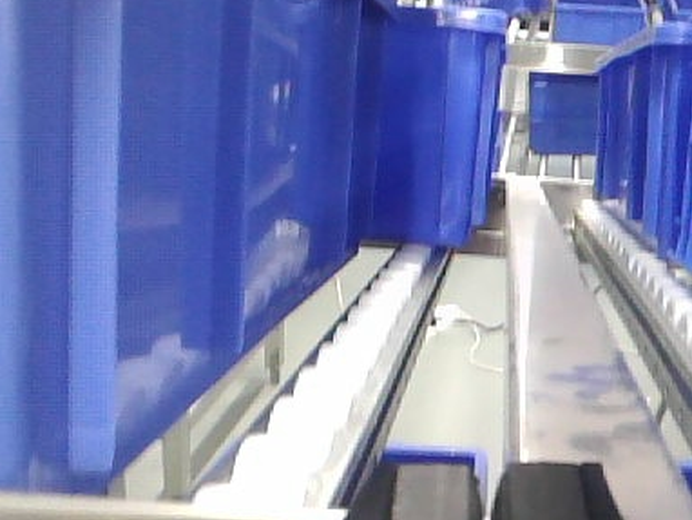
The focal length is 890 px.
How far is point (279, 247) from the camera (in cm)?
39.4
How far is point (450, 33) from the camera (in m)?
0.63
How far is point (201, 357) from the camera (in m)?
0.30
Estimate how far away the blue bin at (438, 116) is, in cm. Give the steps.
Physical size ≈ 16.9 cm
Edge pixels: (428, 244), (447, 9)
Size in pixels = √((447 - 428)² + (244 - 9)²) = 236 px
Distance = focal length · physical size / size in pixels = 890 · 16.9 / 236 = 63.7 cm
